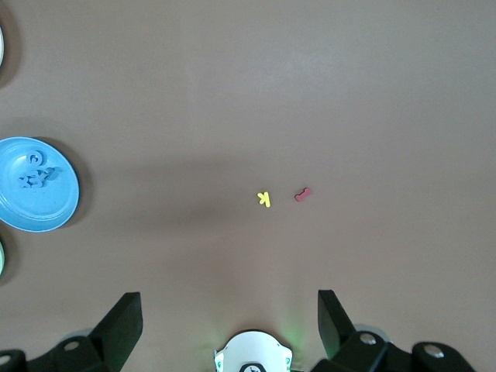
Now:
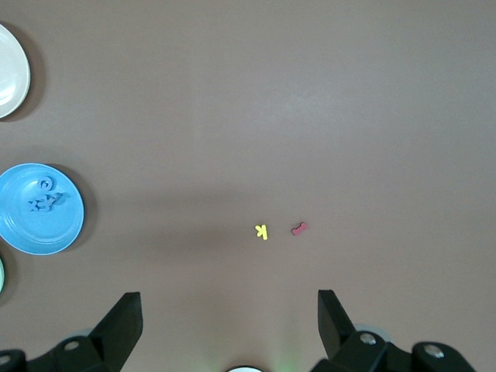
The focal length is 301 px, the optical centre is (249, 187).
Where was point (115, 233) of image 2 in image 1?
[114, 207]
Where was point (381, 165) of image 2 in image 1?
[387, 125]
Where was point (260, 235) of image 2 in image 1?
[263, 203]
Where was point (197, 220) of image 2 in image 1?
[197, 190]
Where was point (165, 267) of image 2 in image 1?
[167, 239]
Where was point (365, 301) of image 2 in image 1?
[369, 263]
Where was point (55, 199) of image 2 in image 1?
[47, 174]
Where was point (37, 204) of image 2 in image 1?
[29, 180]
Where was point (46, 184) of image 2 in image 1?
[35, 159]
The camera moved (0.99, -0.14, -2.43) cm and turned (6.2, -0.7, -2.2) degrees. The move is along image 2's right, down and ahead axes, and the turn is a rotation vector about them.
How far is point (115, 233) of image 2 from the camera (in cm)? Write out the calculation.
In image 1: (114, 207)
Lens distortion: small
Corrected for the turn = (114, 207) rotated by (-6.2, 0.7, 2.2) degrees = (115, 235)
Shift in y = 235 - 233 = 2 px, too small to triangulate
Depth by eye ≈ 65.9 cm
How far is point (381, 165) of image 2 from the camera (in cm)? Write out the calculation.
In image 1: (387, 125)
Lens distortion: small
Corrected for the turn = (387, 125) rotated by (-6.2, 0.7, 2.2) degrees = (391, 163)
Shift in x = 391 - 381 = 10 px
Pixels from centre = 391 - 249 = 142 px
Depth = (focal length * move right - pixels from centre * move ahead) / shift = (301 * 0.99 - 142 * (-2.43)) / 10 = (297.99 - (-345.06)) / 10 = 643.05 / 10 = 64.3 cm
